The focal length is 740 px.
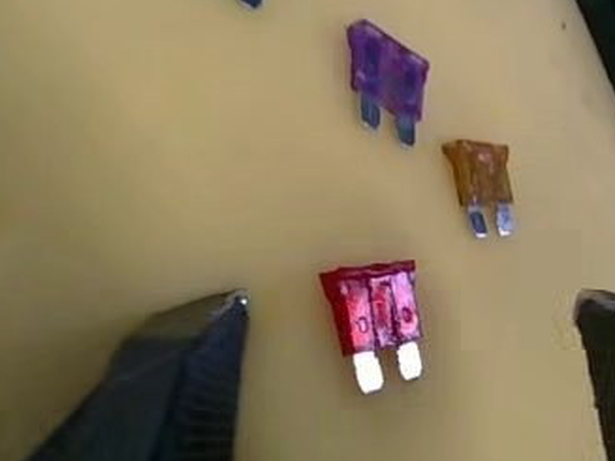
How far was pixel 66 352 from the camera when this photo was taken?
0.267ft

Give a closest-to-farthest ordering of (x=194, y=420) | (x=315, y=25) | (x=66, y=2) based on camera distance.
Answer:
1. (x=194, y=420)
2. (x=66, y=2)
3. (x=315, y=25)

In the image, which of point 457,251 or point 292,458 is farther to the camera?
point 457,251

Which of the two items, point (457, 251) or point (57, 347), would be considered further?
point (457, 251)

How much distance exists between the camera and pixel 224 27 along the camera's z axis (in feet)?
0.37

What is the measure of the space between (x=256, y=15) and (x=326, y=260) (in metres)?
0.04

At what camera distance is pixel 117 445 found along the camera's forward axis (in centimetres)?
6.0

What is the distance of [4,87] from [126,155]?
0.02 meters

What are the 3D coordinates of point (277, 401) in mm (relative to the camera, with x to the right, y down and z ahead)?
(-4, 23, 98)

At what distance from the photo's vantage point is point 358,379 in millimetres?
108

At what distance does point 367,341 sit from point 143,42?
0.05 metres

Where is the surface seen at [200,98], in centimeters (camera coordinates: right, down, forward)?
(-1.5, -1.9, 10.6)

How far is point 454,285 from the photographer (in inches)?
5.33

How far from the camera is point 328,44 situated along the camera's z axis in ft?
0.43

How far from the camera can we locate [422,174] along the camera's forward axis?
140 millimetres

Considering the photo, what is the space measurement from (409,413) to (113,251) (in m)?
0.05

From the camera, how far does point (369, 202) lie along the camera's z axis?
4.94 inches

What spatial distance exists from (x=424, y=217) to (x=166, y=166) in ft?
0.18

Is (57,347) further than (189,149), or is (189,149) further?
(189,149)

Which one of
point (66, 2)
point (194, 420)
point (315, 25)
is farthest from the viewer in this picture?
point (315, 25)

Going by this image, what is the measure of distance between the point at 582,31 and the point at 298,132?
0.15 m

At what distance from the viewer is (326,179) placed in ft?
0.39

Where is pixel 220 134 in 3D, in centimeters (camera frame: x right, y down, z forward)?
(-1.2, -1.4, 10.6)
